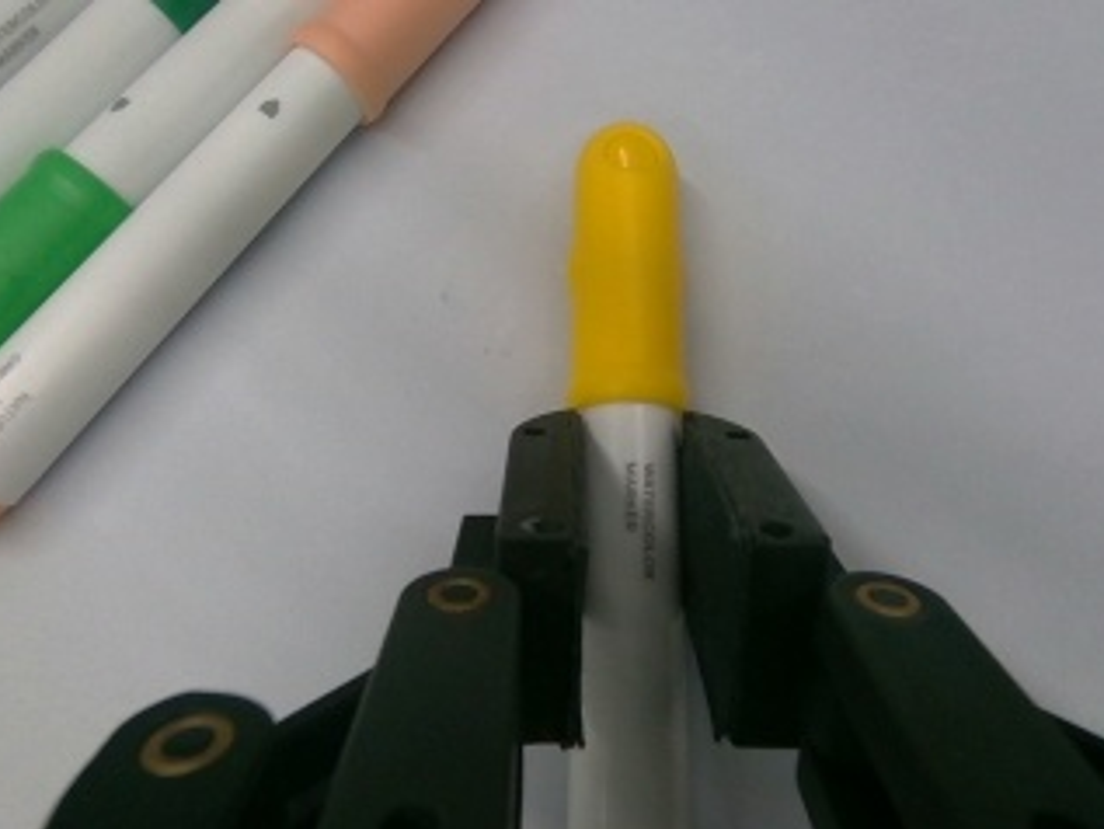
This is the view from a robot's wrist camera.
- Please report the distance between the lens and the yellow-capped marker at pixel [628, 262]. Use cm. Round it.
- 9 cm
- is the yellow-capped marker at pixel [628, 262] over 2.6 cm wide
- nope
